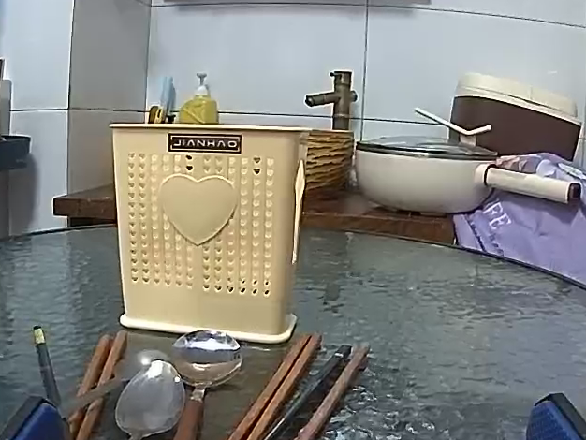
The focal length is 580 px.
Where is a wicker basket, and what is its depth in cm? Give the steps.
Location: (331, 149)
Opposite edges: (329, 130), (329, 188)
Span in the image = 188 − 130 = 58 px
Physical span ≈ 12.0 cm
Depth = focal length × physical span ÷ span in the image = 580 × 12.0 ÷ 58 = 120.0 cm
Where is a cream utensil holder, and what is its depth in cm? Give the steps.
Location: (207, 199)
Opposite edges: (118, 227), (296, 236)
Span in the image = √((296 − 118)² + (236 − 227)²) = 178 px
Physical span ≈ 13.5 cm
Depth = focal length × physical span ÷ span in the image = 580 × 13.5 ÷ 178 = 44.0 cm
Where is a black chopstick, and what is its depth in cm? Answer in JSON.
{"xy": [331, 369], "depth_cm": 37.3}
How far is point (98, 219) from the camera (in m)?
1.121
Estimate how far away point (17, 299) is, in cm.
48.2
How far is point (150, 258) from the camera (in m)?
0.424
